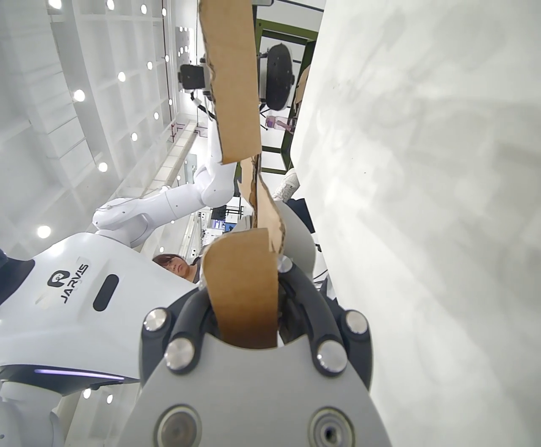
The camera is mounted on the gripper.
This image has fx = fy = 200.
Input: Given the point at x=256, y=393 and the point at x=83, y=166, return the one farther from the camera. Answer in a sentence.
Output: Of the point at x=256, y=393 and the point at x=83, y=166, the one sitting further away is the point at x=83, y=166.
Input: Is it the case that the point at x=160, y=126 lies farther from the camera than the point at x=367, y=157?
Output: yes
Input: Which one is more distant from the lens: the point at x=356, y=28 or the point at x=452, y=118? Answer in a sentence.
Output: Of the point at x=356, y=28 and the point at x=452, y=118, the more remote from the camera is the point at x=356, y=28.
